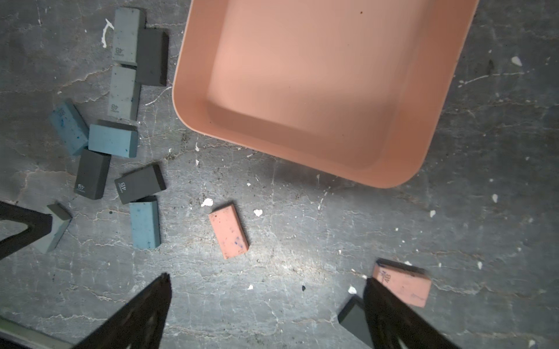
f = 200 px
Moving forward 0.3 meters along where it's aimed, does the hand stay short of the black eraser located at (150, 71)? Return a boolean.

false

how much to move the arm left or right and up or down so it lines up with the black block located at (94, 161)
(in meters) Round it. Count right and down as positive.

(-0.18, -0.01)

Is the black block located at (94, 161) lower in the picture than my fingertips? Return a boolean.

false

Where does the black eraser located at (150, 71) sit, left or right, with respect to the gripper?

left

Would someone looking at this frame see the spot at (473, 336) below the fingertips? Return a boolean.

true

